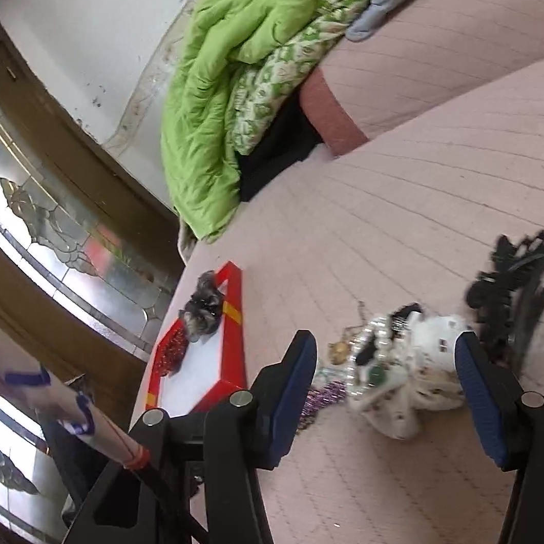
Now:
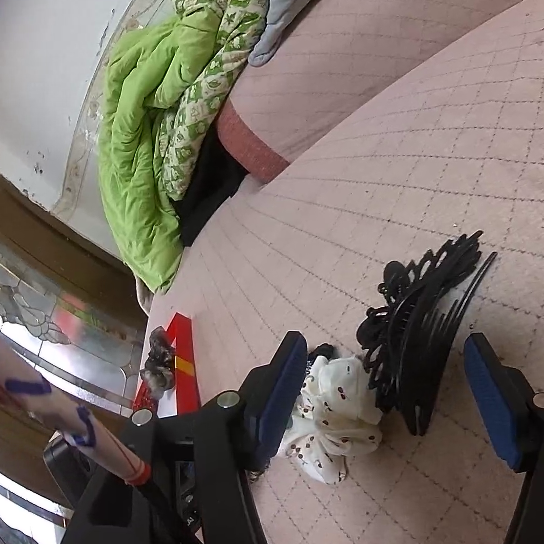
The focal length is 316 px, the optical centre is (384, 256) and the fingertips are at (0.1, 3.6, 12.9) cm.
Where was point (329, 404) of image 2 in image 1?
[428, 355]
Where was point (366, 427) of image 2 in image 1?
[456, 383]
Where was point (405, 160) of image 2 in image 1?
[502, 156]
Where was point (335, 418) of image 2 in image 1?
[433, 369]
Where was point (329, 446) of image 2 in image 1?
[416, 398]
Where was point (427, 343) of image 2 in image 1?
[522, 313]
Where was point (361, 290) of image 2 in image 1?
[456, 262]
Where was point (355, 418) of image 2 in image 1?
[451, 371]
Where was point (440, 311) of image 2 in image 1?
[533, 288]
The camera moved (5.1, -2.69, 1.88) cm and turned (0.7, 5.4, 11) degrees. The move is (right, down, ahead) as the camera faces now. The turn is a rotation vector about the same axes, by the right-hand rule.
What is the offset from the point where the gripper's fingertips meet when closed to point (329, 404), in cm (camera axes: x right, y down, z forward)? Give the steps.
In image 1: (428, 355)
Lens distortion: too large to triangulate
Depth ~ 16.3 cm
Right of the camera ~ -3.1 cm
Down from the camera ~ 8.4 cm
From the fingertips = (right, down, depth) - fingertips = (-3.1, 8.4, 16.3) - (0.1, 3.6, 12.9) = (-3.2, 4.8, 3.4) cm
Between the fingers? no
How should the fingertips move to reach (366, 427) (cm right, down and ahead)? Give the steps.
In image 1: (456, 383)
Lens distortion: too large to triangulate
Depth ~ 15.6 cm
Right of the camera ~ -1.0 cm
Down from the camera ~ 9.5 cm
From the fingertips = (right, down, depth) - fingertips = (-1.0, 9.5, 15.6) - (0.1, 3.6, 12.9) = (-1.1, 5.9, 2.7) cm
Between the fingers? no
